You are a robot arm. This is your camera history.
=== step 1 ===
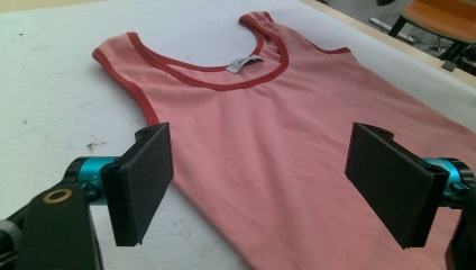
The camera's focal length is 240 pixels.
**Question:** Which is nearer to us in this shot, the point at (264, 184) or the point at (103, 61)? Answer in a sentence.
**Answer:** The nearer to the camera, of the point at (264, 184) and the point at (103, 61), is the point at (264, 184).

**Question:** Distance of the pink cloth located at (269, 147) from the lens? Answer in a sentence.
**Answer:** Measured from the camera, the pink cloth located at (269, 147) is 223 mm away.

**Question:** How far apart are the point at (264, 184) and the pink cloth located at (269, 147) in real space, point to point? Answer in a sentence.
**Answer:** The point at (264, 184) and the pink cloth located at (269, 147) sit about 41 mm from each other.

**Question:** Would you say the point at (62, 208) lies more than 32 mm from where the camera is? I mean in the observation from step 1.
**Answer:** Yes.

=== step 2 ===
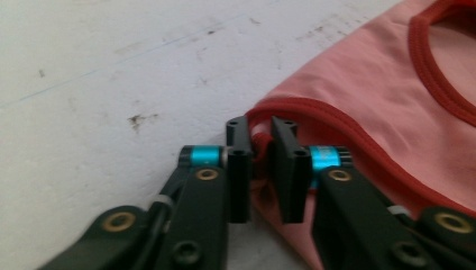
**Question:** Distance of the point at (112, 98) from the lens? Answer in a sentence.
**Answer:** In camera coordinates, the point at (112, 98) has a depth of 122 mm.

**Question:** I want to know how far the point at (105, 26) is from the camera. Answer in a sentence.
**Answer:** The range from the camera to the point at (105, 26) is 147 mm.

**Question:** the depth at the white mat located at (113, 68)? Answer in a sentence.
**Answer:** As far as I can tell, the white mat located at (113, 68) is 132 mm from the camera.

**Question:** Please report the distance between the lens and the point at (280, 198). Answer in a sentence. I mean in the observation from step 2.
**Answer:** The picture puts the point at (280, 198) at a depth of 85 mm.

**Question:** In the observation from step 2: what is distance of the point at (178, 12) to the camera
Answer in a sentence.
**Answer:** The point at (178, 12) lies at roughly 161 mm from the camera.

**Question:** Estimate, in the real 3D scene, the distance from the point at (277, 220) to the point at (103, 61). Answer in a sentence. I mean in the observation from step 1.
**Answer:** The distance separating the point at (277, 220) and the point at (103, 61) is roughly 222 mm.

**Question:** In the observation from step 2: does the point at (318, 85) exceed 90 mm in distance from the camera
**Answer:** Yes.

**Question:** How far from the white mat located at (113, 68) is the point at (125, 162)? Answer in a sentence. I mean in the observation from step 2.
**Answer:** The straight-line distance between the point at (125, 162) and the white mat located at (113, 68) is 58 mm.

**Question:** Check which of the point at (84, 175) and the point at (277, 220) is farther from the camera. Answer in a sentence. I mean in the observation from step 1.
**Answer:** Ranking the point at (84, 175) and the point at (277, 220) by depth, the farther comes out as the point at (277, 220).

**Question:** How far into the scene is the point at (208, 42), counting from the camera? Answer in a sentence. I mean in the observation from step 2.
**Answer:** The point at (208, 42) is at a depth of 150 mm.

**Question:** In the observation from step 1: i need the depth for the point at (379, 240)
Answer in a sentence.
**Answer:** The picture puts the point at (379, 240) at a depth of 181 mm.

